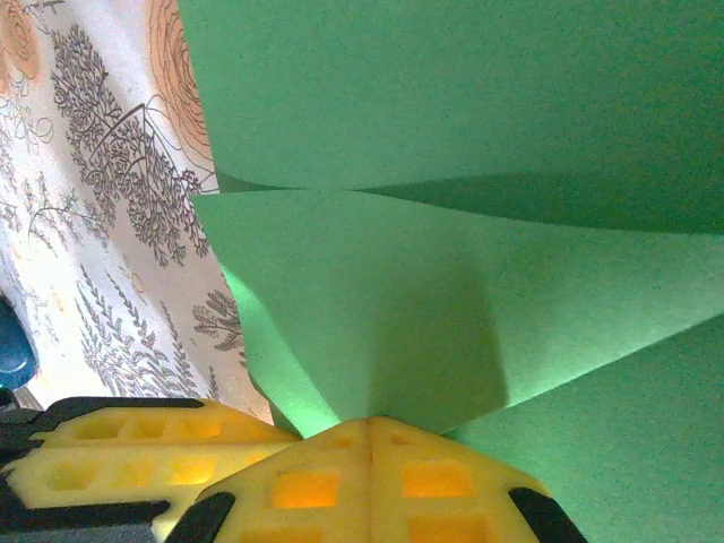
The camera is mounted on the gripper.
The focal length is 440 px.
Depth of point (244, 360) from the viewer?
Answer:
122 mm
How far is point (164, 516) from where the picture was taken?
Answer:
84 mm
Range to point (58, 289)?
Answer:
231 mm
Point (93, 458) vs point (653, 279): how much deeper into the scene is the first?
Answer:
49 mm
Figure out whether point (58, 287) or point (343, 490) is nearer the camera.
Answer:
point (343, 490)
